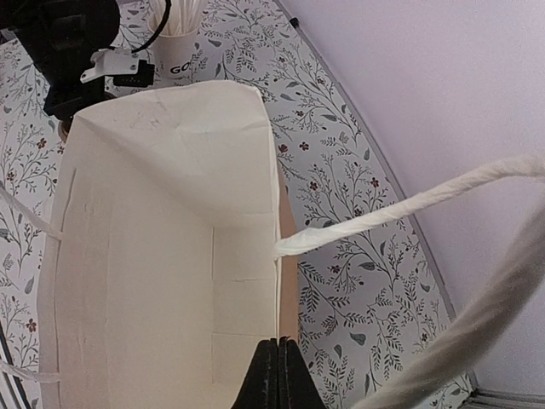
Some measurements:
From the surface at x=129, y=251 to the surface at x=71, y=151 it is 81 mm.
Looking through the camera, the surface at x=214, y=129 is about 164 mm away.
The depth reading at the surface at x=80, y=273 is 134 mm.
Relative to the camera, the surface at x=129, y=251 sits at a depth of 182 mm.
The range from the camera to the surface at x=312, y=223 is 447 mm.
